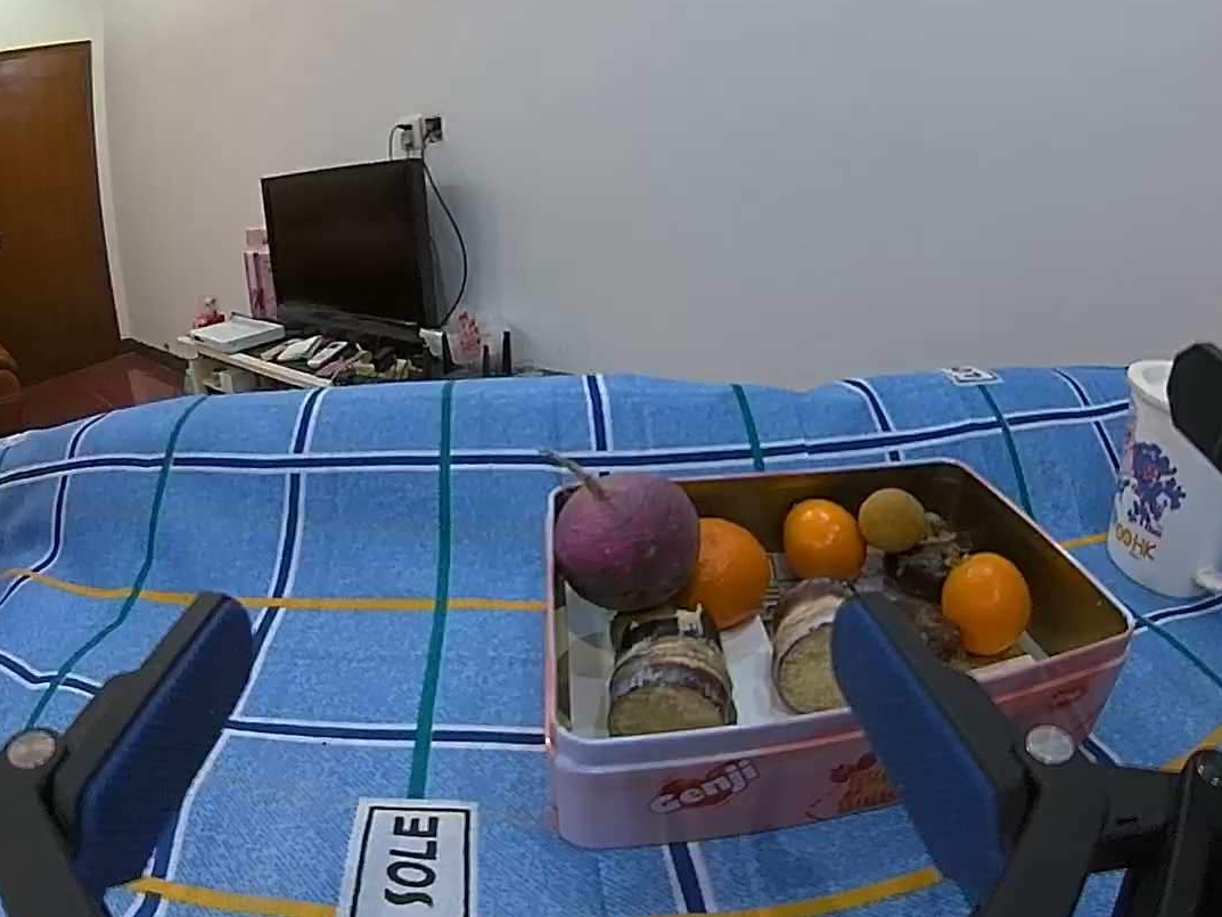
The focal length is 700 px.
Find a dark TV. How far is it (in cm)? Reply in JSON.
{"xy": [346, 229], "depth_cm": 185.8}
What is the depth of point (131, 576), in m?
0.302
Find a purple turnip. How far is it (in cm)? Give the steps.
Location: (625, 533)
Endpoints: (554, 535), (697, 519)
Apparent size = sqrt((697 - 554)^2 + (535 - 519)^2) = 144 px
Physical size: about 5.0 cm
Depth = focal length * physical size / apparent size = 700 * 5.0 / 144 = 24.3 cm
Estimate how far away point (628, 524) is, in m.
0.229
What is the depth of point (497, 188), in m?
1.670
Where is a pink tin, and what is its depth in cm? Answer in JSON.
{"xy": [777, 769], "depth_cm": 16.4}
